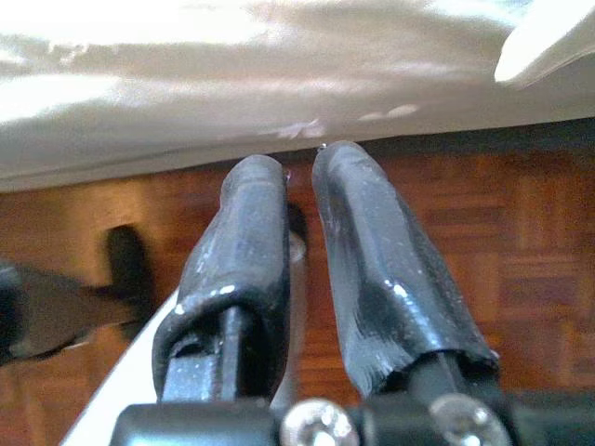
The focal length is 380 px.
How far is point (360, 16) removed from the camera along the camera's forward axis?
18.2 centimetres

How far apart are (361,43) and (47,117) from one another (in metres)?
0.20

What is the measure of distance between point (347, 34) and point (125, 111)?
0.480 feet

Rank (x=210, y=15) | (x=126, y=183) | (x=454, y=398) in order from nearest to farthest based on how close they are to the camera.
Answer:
(x=454, y=398) < (x=210, y=15) < (x=126, y=183)

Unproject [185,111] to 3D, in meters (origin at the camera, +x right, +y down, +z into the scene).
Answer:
(-0.071, -0.072, 0.243)

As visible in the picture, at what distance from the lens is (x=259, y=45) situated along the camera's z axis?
19.7 cm

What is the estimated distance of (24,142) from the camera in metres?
0.26

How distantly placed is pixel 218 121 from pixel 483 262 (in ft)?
2.08

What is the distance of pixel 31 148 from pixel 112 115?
76 mm

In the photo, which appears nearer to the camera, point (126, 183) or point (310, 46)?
point (310, 46)

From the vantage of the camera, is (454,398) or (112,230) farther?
(112,230)

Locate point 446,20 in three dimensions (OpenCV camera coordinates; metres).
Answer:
(0.074, -0.096, 0.175)

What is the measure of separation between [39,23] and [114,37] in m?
0.04

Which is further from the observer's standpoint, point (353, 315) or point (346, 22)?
point (346, 22)

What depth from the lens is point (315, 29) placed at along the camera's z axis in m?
0.19

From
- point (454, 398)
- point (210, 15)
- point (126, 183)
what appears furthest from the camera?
point (126, 183)

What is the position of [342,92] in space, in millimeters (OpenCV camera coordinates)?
(31, -80, 231)

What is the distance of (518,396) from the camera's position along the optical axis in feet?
0.19

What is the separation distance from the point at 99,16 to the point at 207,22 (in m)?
0.06

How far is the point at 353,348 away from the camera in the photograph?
0.231 ft

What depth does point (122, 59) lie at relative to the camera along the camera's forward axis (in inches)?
7.98

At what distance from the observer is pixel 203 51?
0.655 ft

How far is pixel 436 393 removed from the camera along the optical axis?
6.3cm
